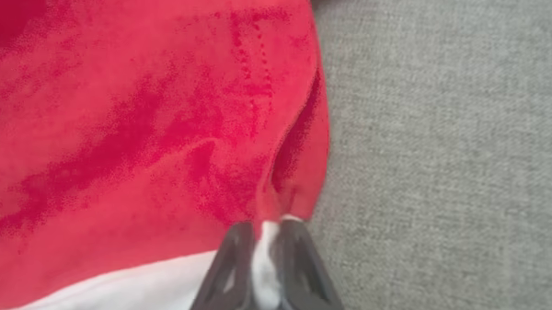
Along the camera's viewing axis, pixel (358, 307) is 8.7 cm out.
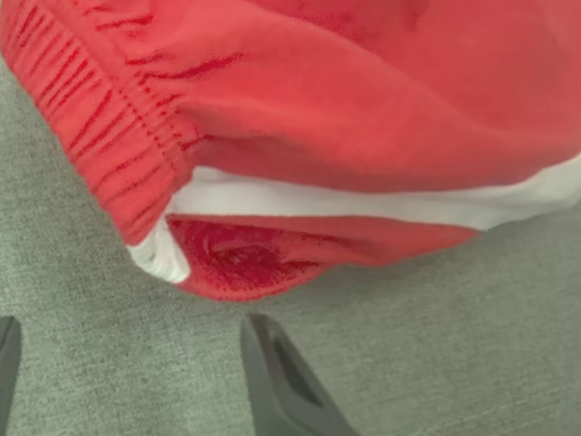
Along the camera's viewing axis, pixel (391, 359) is 17.6 cm out.
